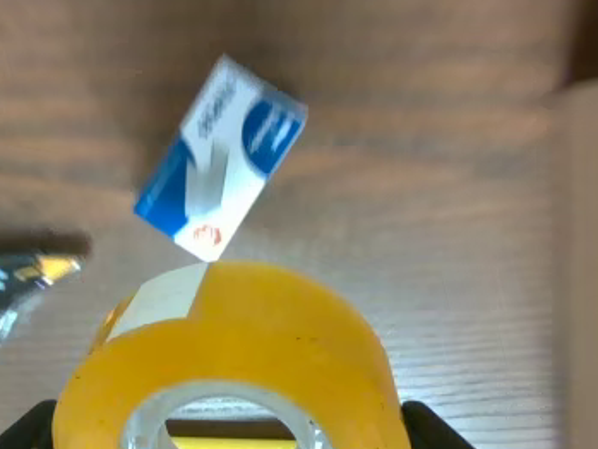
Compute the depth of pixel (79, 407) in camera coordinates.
7.7 centimeters
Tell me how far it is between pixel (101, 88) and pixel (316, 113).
6.9 centimeters
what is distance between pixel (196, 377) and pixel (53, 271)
11.5 centimeters
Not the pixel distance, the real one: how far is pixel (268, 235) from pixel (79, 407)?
11.1 centimeters
